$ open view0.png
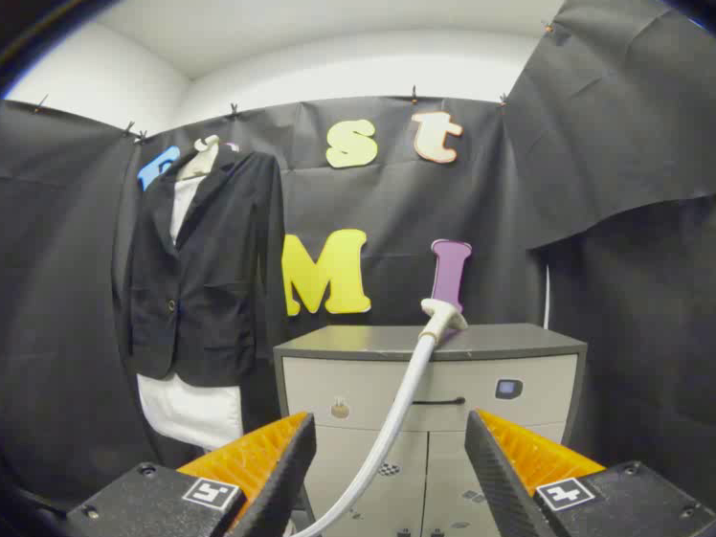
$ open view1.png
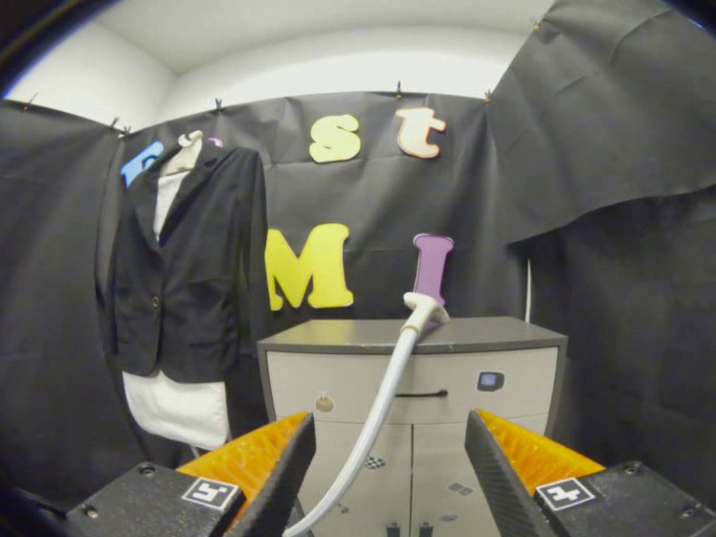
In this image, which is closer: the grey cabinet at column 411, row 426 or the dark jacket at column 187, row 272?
The nearer one is the grey cabinet.
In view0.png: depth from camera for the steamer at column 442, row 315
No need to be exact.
Approximately 0.54 m.
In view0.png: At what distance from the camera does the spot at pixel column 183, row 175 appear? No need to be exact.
Depth: 0.72 m.
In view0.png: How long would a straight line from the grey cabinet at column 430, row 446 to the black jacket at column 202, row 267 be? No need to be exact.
They're about 0.61 m apart.
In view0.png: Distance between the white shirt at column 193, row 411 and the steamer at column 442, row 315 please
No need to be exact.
0.58 m or so.
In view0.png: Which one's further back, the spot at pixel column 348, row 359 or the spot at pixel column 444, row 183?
The spot at pixel column 444, row 183 is further away.
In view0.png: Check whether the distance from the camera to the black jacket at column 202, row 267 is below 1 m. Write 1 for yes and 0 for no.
1
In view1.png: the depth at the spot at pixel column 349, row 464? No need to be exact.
Depth: 0.34 m.
